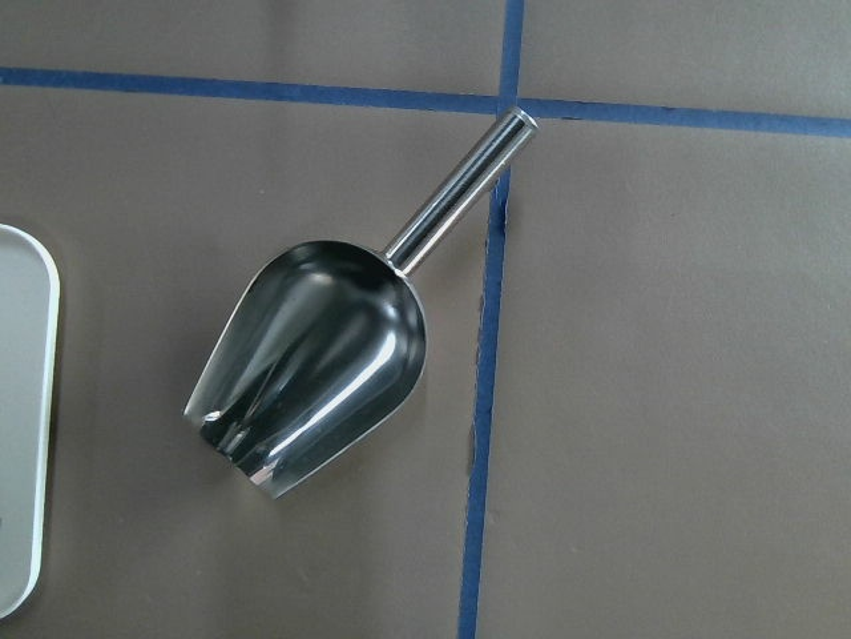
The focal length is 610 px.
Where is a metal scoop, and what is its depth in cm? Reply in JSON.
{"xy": [321, 360], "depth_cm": 31.9}
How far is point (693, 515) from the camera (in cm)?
34.0
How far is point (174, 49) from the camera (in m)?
0.346
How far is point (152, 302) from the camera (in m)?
0.348
